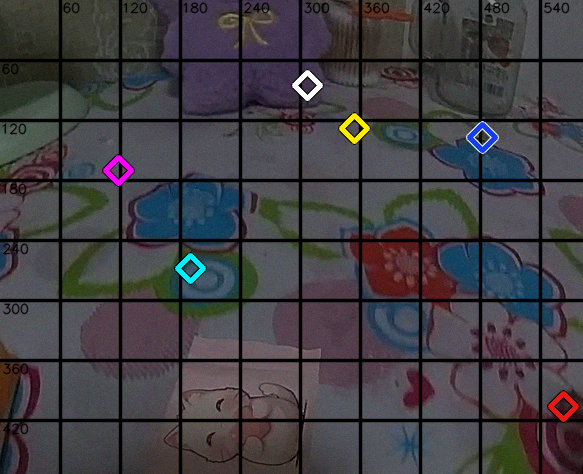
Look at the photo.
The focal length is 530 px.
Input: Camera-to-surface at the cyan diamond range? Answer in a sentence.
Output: The surface at the cyan diamond sits 0.256m from the camera.
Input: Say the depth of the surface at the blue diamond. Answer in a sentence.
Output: From the lens, the surface at the blue diamond is about 0.413m away.
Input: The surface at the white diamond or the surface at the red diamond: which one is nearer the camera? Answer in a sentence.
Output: Between the surface at the white diamond and the surface at the red diamond, the one more in the foreground is the surface at the red diamond.
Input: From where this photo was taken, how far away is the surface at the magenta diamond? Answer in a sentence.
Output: The range from the camera to the surface at the magenta diamond is 0.344m.
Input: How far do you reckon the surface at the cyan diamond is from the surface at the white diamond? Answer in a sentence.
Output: The vector from the surface at the cyan diamond to the surface at the white diamond has a length of 0.227m.
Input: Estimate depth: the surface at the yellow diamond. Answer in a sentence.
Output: The distance between the lens and the surface at the yellow diamond is 0.403m.
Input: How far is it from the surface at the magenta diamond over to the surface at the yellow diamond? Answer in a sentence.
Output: The Euclidean distance from the surface at the magenta diamond to the surface at the yellow diamond measures 0.177m.
